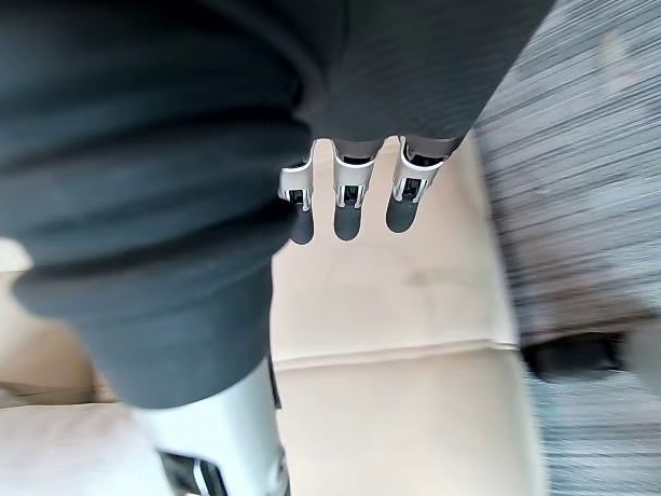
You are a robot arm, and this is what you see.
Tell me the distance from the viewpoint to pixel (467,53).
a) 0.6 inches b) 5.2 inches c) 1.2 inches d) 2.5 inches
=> d) 2.5 inches
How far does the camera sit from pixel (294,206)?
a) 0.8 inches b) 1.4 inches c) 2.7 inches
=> c) 2.7 inches
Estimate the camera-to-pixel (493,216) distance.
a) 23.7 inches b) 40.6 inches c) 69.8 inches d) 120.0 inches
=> a) 23.7 inches
